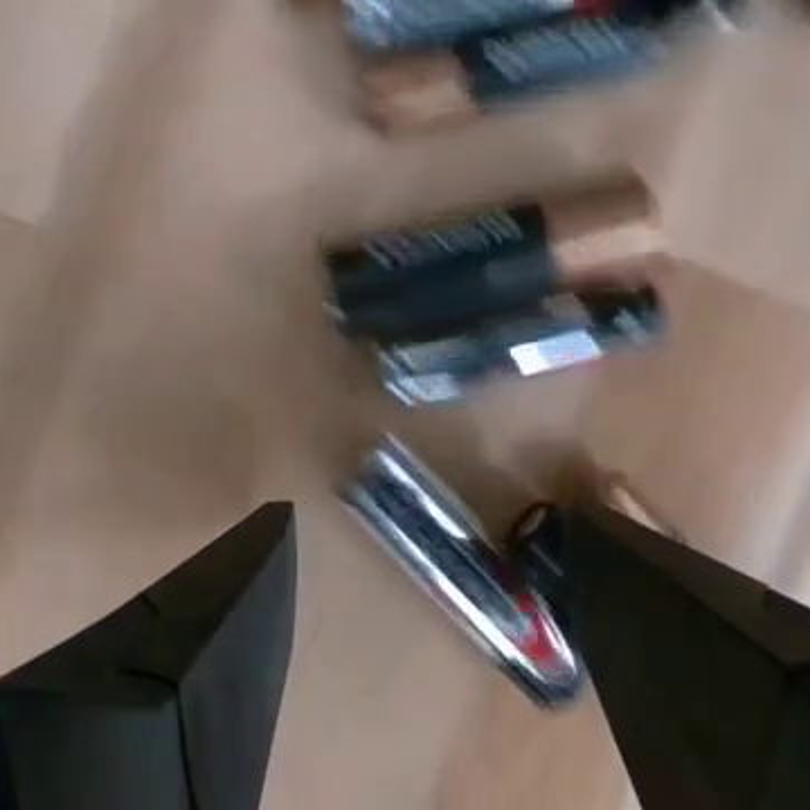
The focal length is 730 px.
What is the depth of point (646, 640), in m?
0.081
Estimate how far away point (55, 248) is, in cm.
10.9
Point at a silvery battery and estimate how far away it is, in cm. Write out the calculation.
Position in the image: (415, 516)
Edges: (363, 462), (579, 688)
Span in the image = √((579 - 363)² + (688 - 462)²) = 313 px
Real span ≈ 5.1 cm
Depth = focal length × real span / span in the image = 730 × 5.1 / 313 = 11.9 cm
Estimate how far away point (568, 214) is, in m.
0.113
